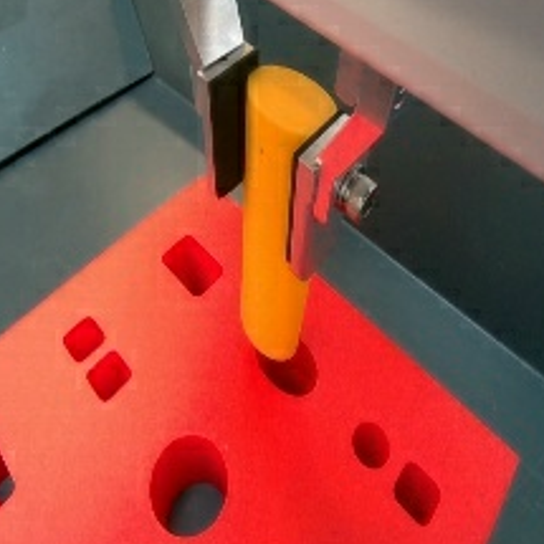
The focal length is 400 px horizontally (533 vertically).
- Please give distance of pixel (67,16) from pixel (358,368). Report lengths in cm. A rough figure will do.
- 39 centimeters
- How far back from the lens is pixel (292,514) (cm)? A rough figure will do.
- 17 centimeters
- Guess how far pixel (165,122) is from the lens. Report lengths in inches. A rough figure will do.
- 16 inches
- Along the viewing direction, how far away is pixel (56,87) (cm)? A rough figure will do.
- 38 centimeters
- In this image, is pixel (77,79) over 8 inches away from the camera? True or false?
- true
